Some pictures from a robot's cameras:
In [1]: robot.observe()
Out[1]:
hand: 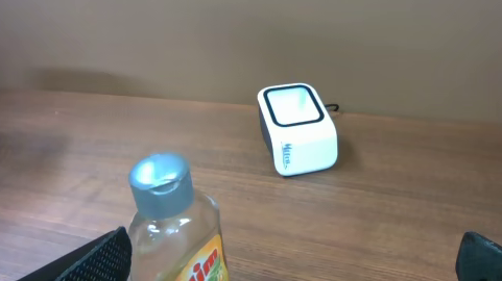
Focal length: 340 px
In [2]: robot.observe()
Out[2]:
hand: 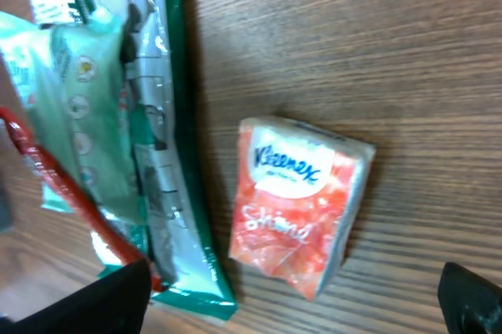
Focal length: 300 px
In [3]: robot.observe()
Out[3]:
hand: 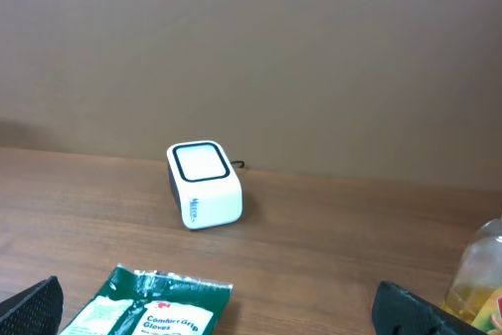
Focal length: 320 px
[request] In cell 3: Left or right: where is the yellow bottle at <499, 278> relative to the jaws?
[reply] right
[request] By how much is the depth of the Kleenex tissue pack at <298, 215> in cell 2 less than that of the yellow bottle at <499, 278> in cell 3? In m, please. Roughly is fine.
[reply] 0.10
